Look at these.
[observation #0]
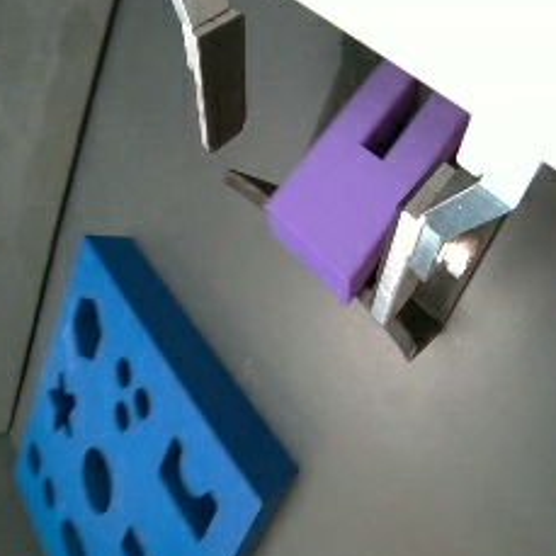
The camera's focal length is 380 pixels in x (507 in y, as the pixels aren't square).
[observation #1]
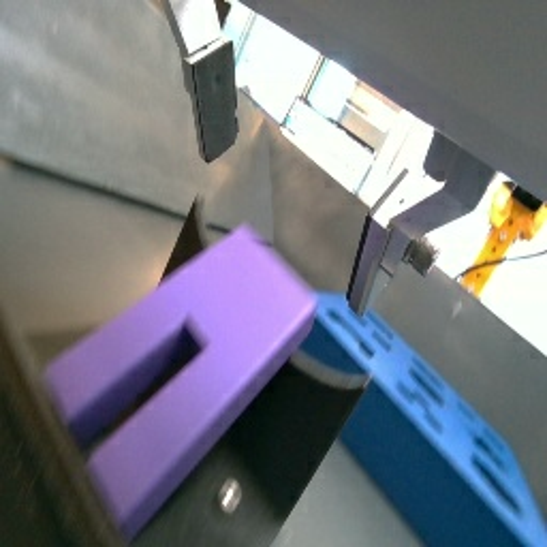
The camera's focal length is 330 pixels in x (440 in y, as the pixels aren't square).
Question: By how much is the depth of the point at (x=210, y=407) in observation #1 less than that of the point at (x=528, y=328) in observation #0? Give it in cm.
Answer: 8.1

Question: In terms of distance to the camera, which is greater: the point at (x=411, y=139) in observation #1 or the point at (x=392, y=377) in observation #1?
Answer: point at (x=411, y=139) in observation #1

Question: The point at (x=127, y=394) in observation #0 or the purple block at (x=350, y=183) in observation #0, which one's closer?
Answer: purple block at (x=350, y=183) in observation #0

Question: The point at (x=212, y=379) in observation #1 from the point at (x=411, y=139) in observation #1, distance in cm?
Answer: 260.5

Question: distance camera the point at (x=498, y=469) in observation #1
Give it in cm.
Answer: 29.7

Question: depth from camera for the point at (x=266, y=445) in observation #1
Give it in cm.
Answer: 16.4

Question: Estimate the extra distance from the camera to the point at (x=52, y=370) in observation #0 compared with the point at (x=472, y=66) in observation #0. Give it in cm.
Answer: 28.4

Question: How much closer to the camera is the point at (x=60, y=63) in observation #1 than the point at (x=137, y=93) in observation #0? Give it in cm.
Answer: 6.5

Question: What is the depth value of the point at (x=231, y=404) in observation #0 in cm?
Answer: 28.1

